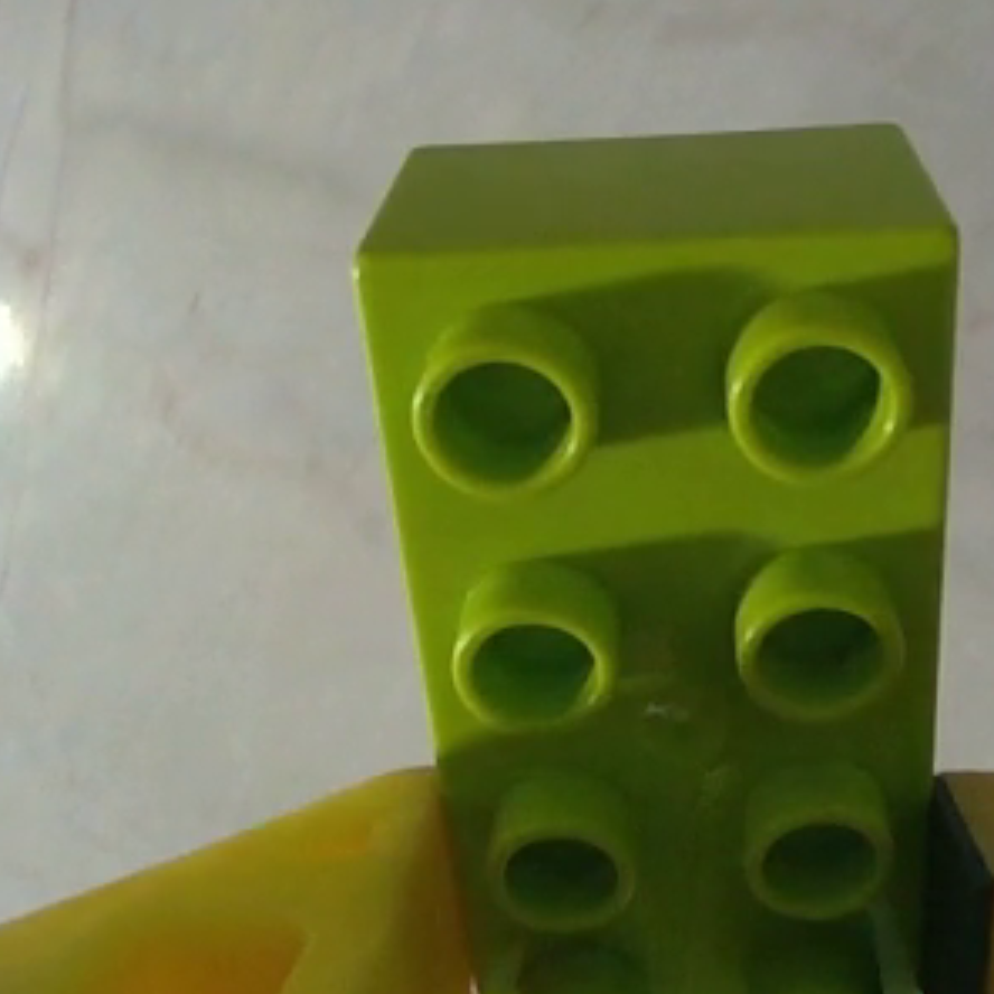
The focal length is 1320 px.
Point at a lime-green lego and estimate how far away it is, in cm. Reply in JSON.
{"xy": [663, 354], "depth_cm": 7.1}
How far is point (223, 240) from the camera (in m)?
0.150
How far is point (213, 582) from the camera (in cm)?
16.3
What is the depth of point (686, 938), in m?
0.089
